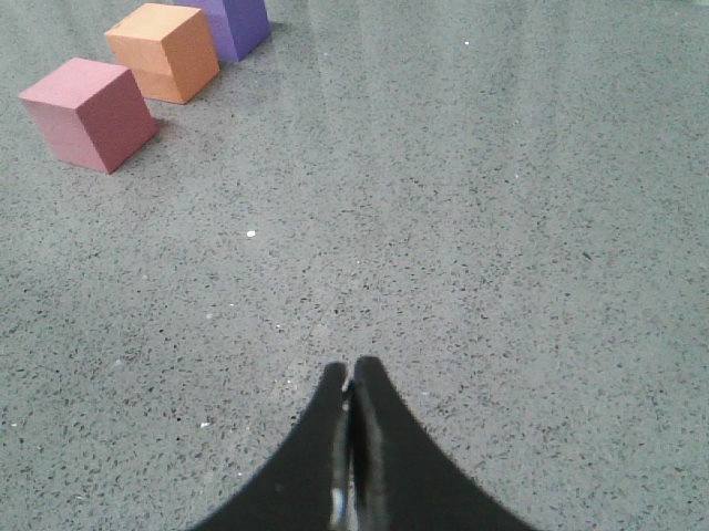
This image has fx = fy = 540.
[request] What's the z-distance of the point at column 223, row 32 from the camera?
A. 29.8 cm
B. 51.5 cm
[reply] B. 51.5 cm
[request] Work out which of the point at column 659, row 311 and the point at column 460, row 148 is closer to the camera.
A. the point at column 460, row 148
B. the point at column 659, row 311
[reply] B. the point at column 659, row 311
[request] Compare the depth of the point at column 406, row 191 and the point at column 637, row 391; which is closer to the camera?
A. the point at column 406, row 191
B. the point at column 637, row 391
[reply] B. the point at column 637, row 391
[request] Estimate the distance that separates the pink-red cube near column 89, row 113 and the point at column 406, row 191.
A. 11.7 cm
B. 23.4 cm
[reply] B. 23.4 cm
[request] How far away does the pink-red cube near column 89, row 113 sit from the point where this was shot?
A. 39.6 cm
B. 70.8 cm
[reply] A. 39.6 cm
